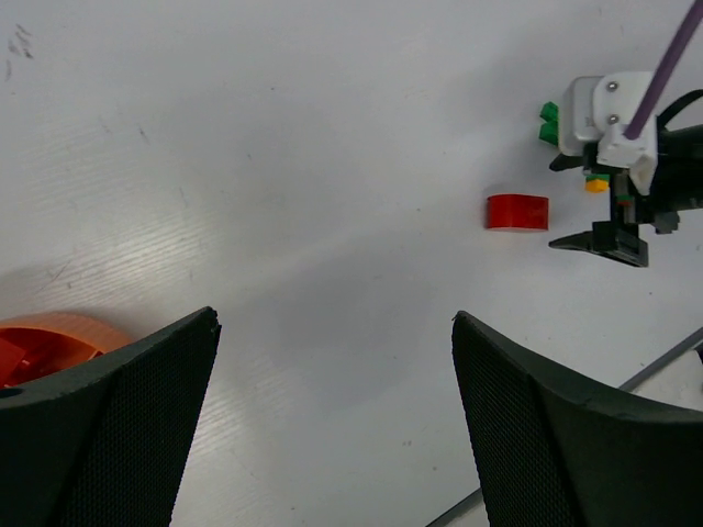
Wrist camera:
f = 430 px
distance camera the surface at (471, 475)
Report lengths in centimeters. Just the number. 42.8
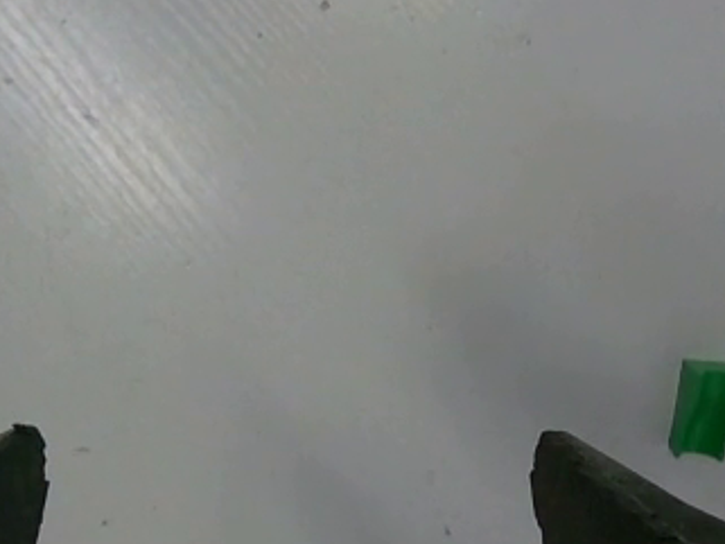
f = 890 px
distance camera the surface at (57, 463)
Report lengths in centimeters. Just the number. 32.2
